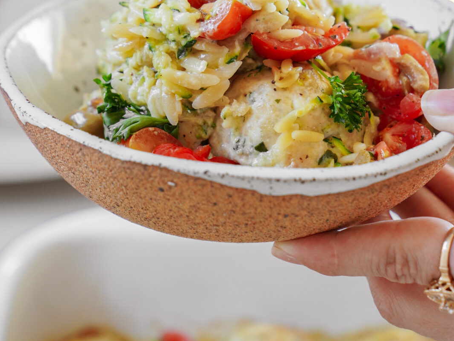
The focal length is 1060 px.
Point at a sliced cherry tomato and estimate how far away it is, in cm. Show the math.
Position in the image: (299, 43)
Edges: (255, 51), (346, 36)
Size in pixels = sqrt((346 - 255)^2 + (51 - 36)^2) = 92 px
Actual size: about 2.9 cm
Depth = focal length * actual size / size in pixels = 1060 * 2.9 / 92 = 33.4 cm
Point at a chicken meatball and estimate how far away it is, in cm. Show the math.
Position in the image: (284, 116)
Edges: (217, 116), (376, 127)
Size in pixels = sqrt((376 - 217)^2 + (127 - 116)^2) = 159 px
Actual size: about 5.0 cm
Depth = focal length * actual size / size in pixels = 1060 * 5.0 / 159 = 33.3 cm
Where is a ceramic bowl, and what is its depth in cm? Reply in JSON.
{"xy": [208, 188], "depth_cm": 30.0}
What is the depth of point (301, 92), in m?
0.333
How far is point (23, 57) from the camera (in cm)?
36.9
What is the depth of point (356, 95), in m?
0.339
